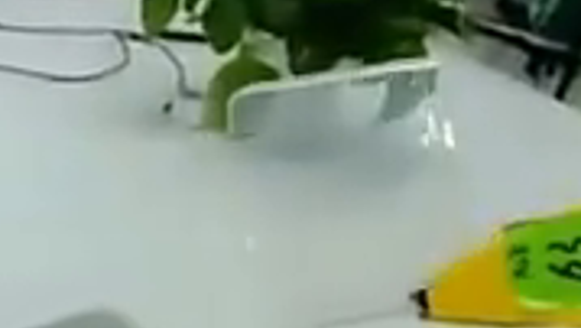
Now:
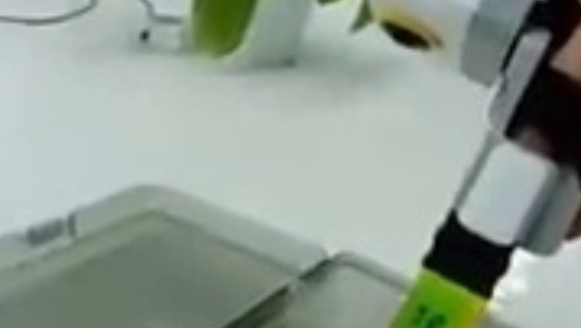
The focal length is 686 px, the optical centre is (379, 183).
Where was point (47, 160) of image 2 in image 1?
[28, 252]
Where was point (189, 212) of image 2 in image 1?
out of view
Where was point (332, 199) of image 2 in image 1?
[304, 326]
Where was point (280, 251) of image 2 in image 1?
out of view
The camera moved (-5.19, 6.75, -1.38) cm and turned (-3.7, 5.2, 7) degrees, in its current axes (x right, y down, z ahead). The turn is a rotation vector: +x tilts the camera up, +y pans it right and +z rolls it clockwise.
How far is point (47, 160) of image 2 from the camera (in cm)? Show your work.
Match in image 1: (28, 252)
Lens distortion: too large to triangulate
Estimated depth ~ 41.9 cm
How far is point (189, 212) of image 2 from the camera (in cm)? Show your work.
Match in image 1: out of view, so can't triangulate
Estimated depth ~ 35.4 cm
